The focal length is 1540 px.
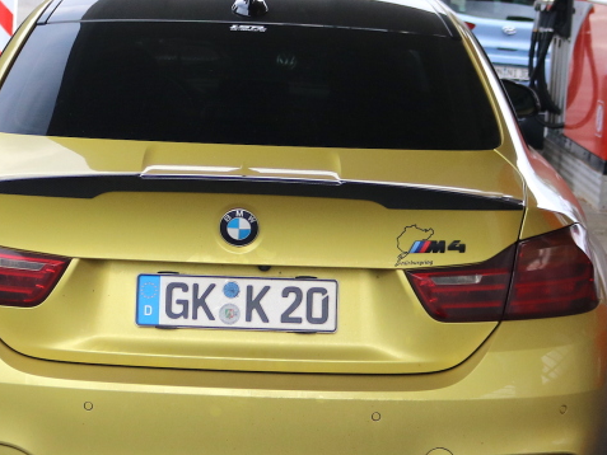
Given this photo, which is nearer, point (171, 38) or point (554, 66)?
point (171, 38)

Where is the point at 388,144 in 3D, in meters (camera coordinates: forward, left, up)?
(3.64, -0.20, 0.20)

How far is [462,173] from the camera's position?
350 cm

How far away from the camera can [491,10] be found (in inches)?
806

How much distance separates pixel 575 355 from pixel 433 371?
34 centimetres

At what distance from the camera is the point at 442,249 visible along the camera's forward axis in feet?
10.7

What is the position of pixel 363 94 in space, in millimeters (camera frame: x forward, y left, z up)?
(3829, -148, 330)

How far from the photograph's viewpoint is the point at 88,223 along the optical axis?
3231 millimetres

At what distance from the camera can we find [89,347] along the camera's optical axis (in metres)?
3.21

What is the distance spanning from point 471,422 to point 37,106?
4.34 feet

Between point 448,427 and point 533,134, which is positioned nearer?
point 448,427

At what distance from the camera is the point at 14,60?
400 centimetres

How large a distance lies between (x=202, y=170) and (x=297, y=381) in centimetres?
51

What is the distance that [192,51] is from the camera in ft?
12.8

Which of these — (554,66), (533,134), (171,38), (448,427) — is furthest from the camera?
(554,66)

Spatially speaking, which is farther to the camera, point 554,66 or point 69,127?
point 554,66

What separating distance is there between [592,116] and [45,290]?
7.23 meters

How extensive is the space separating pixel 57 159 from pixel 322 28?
934 mm

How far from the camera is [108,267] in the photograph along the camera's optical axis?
323 cm

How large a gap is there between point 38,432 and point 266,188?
2.31 ft

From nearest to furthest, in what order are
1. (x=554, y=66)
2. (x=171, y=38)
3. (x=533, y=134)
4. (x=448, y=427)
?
(x=448, y=427), (x=171, y=38), (x=533, y=134), (x=554, y=66)

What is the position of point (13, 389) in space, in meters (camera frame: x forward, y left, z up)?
(3.19, 0.61, -0.34)

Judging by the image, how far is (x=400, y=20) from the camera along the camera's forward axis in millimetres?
4206
